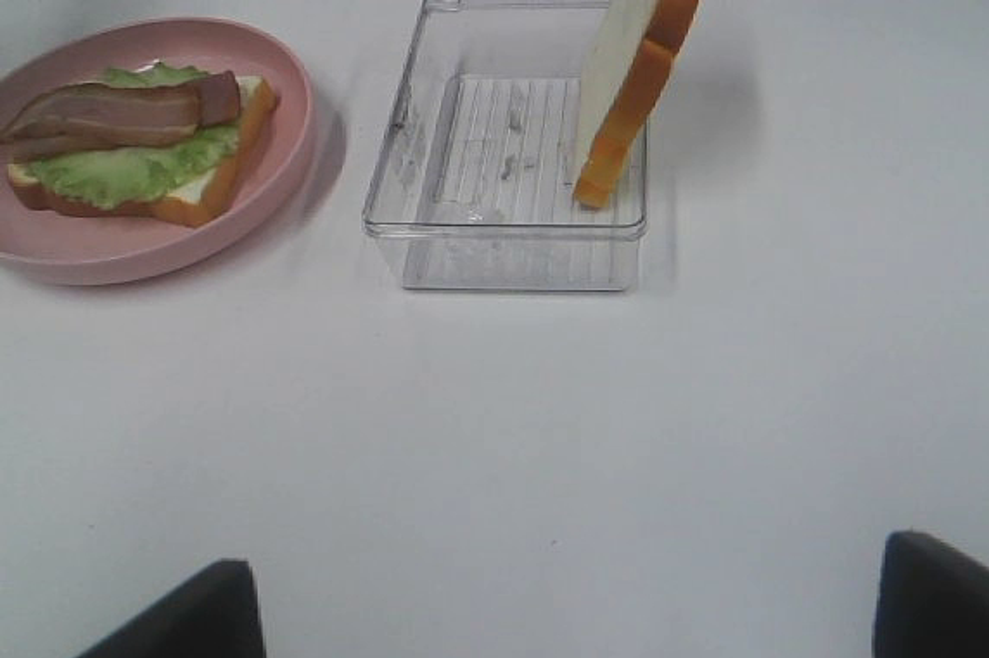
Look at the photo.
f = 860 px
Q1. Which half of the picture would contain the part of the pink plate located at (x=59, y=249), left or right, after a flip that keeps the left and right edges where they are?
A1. left

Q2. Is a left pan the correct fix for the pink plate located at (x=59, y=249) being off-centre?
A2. yes

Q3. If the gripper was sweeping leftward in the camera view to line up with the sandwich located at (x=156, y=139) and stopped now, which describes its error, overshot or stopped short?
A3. stopped short

